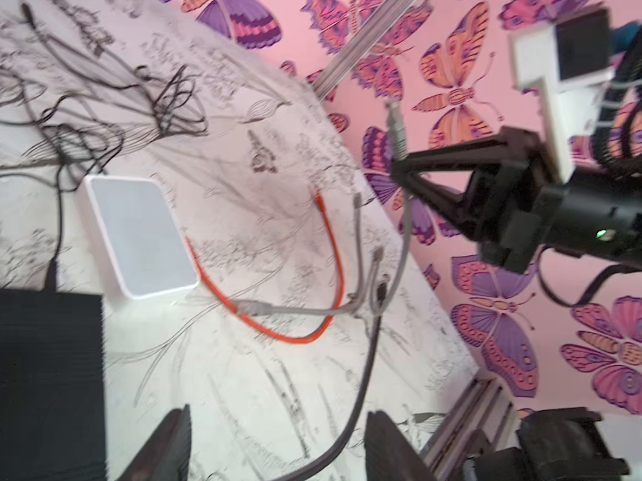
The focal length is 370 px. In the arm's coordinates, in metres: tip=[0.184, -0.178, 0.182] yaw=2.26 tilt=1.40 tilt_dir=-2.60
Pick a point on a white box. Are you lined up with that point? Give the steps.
White box: at (144, 261)
Where the gripper would land if lowered vertically: below the image
Offset right in the image ≈ -0.010 m
Offset up in the image ≈ 0.157 m
Image right, in the arm's axes = (cos(yaw), sin(yaw)) = (cos(2.26), sin(2.26)) = (-0.636, 0.772)
Image up, in the arm's axes = (-sin(yaw), cos(yaw)) = (-0.772, -0.636)
Move = offset right · image right + offset up · image up = -0.010 · (-0.636, 0.772) + 0.157 · (-0.772, -0.636) = (-0.115, -0.108) m
Target = tip + move = (0.184, -0.178) + (-0.115, -0.108) = (0.069, -0.286) m
Distance to move = √((-0.115)² + (-0.108)²) = 0.158 m
Lined up (within 0.02 m)? 0.158 ≥ 0.02, so no
